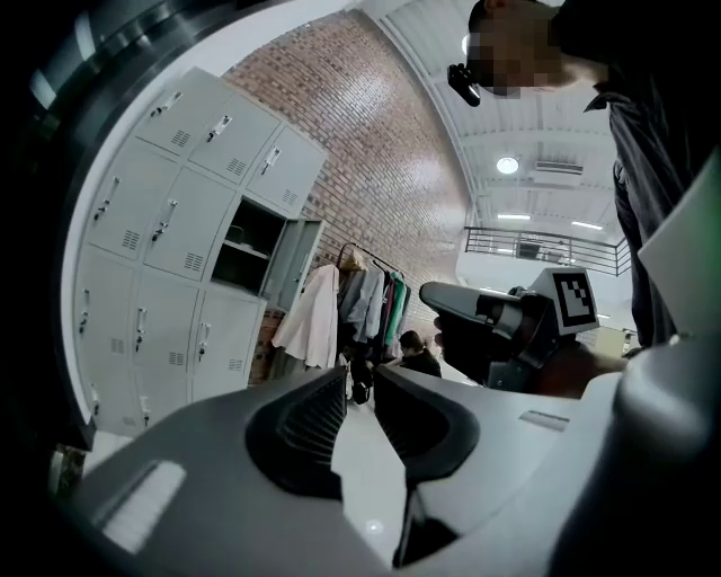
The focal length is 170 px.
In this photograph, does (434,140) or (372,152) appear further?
(434,140)

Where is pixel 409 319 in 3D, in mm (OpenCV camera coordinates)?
(850, 569, 2878)

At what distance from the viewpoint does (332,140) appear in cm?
123.0

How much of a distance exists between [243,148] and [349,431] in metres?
2.074

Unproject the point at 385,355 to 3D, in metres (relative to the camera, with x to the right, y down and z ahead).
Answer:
(0.257, 0.707, 1.667)

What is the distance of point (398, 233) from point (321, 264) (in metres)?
1.206

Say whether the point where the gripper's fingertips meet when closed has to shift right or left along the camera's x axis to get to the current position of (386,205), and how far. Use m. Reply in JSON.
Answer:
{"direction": "right", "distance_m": 0.304}

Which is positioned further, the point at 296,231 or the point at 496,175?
the point at 496,175

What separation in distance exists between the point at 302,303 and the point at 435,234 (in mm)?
2869

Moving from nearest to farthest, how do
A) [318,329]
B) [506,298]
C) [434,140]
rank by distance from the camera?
[506,298]
[318,329]
[434,140]

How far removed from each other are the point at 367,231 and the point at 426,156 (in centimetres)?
202.9

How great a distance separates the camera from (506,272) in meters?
3.743

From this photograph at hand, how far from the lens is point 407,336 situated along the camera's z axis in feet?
5.030

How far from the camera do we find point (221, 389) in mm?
655

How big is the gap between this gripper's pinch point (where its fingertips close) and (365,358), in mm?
1612

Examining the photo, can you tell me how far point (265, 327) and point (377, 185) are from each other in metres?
1.806

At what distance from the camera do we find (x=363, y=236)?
5.699ft

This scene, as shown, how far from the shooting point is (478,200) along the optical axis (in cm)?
508.6

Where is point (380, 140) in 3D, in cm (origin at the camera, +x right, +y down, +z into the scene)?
(22.4, -170.2, 160.4)

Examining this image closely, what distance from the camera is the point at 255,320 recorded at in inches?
29.81

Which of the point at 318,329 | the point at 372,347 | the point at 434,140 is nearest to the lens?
the point at 318,329

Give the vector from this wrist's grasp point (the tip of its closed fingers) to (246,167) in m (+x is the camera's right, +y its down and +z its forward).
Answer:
(-0.516, -0.585, 0.467)

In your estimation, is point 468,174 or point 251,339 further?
point 468,174

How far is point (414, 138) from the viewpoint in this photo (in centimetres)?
204.8

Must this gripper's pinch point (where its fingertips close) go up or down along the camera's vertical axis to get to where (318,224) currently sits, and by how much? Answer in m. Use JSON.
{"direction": "up", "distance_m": 0.322}

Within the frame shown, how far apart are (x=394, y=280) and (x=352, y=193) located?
94.8 centimetres

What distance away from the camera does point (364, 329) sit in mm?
1338
